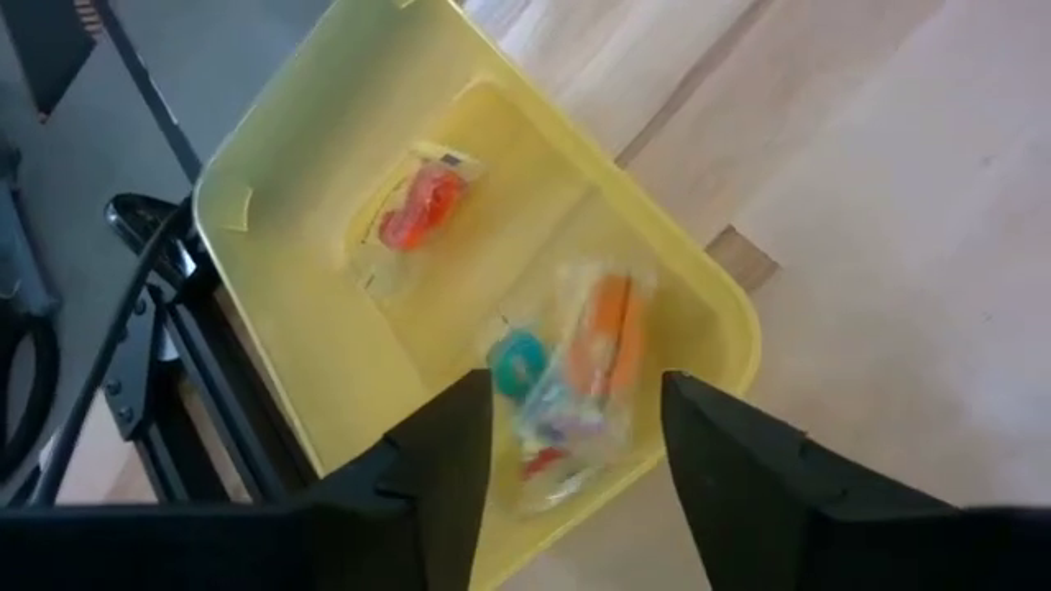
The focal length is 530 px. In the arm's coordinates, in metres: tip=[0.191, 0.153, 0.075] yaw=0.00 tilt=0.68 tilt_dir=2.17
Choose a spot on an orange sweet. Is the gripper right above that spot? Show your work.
Orange sweet: pixel (600, 335)
Going straight down, the gripper lands at: (659, 398)
Offset right in the picture ≈ -0.015 m
Offset up in the picture ≈ 0.020 m
Picture right, in the arm's axes = (cos(yaw), sin(yaw)) = (cos(0.00), sin(0.00)) = (1.000, 0.000)
Picture up, in the arm's axes = (-sin(yaw), cos(yaw)) = (0.000, 1.000)
Move = offset right · picture right + offset up · picture up = -0.015 · (1.000, 0.000) + 0.020 · (0.000, 1.000) = (-0.015, 0.020) m
Goal = tip + move = (0.191, 0.153) + (-0.015, 0.020) = (0.176, 0.173) m
Distance to move = √((-0.015)² + 0.020²) = 0.025 m
Lined up (within 0.02 m)? 0.025 ≥ 0.02, so no
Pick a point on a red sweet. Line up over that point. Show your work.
Red sweet: pixel (417, 207)
Going straight down, the gripper lands at: (659, 398)
Offset right in the picture ≈ -0.094 m
Offset up in the picture ≈ 0.080 m
Picture right, in the arm's axes = (cos(yaw), sin(yaw)) = (cos(0.00), sin(0.00)) = (1.000, 0.000)
Picture up, in the arm's axes = (-sin(yaw), cos(yaw)) = (0.000, 1.000)
Move = offset right · picture right + offset up · picture up = -0.094 · (1.000, 0.000) + 0.080 · (0.000, 1.000) = (-0.094, 0.080) m
Goal = tip + move = (0.191, 0.153) + (-0.094, 0.080) = (0.097, 0.233) m
Distance to move = √((-0.094)² + 0.080²) = 0.123 m
Lined up to begin with (within 0.02 m)? 0.123 ≥ 0.02, so no
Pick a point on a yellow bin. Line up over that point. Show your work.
Yellow bin: pixel (312, 181)
Going straight down, the gripper lands at: (659, 398)
Offset right in the picture ≈ -0.137 m
Offset up in the picture ≈ 0.093 m
Picture right, in the arm's axes = (cos(yaw), sin(yaw)) = (cos(0.00), sin(0.00)) = (1.000, 0.000)
Picture up, in the arm's axes = (-sin(yaw), cos(yaw)) = (0.000, 1.000)
Move = offset right · picture right + offset up · picture up = -0.137 · (1.000, 0.000) + 0.093 · (0.000, 1.000) = (-0.137, 0.093) m
Goal = tip + move = (0.191, 0.153) + (-0.137, 0.093) = (0.054, 0.246) m
Distance to move = √((-0.137)² + 0.093²) = 0.166 m
Lined up to begin with (within 0.02 m)? 0.166 ≥ 0.02, so no
